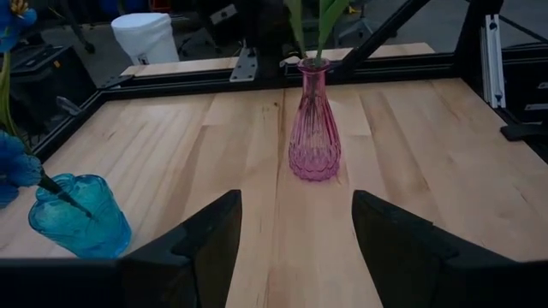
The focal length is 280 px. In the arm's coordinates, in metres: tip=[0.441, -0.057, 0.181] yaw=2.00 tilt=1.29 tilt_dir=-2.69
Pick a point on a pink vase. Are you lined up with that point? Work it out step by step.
Pink vase: pixel (314, 144)
Going straight down, the gripper lands: below the image
Error right in the image ≈ 0.025 m
Error up in the image ≈ 0.192 m
Image right, in the arm's axes = (cos(yaw), sin(yaw)) = (cos(2.00), sin(2.00)) = (-0.416, 0.909)
Image up, in the arm's axes = (-sin(yaw), cos(yaw)) = (-0.909, -0.416)
Move = error right × image right + error up × image up = 0.025 × (-0.416, 0.909) + 0.192 × (-0.909, -0.416) = (-0.185, -0.057) m
Target = tip + move = (0.441, -0.057) + (-0.185, -0.057) = (0.256, -0.114) m
Length of the move = √((-0.185)² + (-0.057)²) = 0.194 m
Lined up (within 0.02 m)? 0.194 ≥ 0.02, so no
